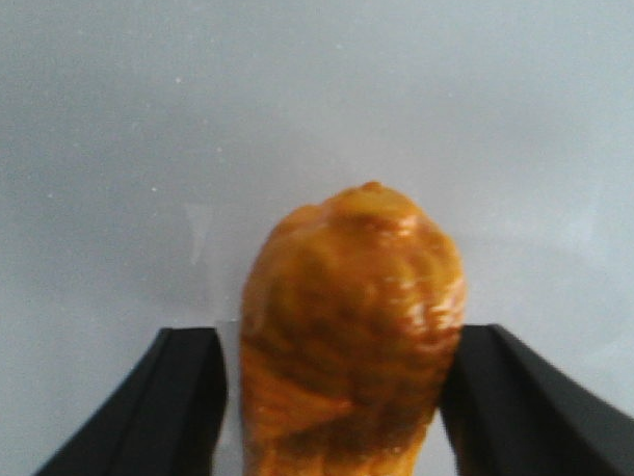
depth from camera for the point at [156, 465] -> 7.6 cm.
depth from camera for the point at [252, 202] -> 12.5 cm.
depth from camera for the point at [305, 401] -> 9.6 cm.
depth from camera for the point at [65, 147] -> 11.8 cm.
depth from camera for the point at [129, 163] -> 12.0 cm.
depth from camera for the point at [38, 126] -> 11.6 cm.
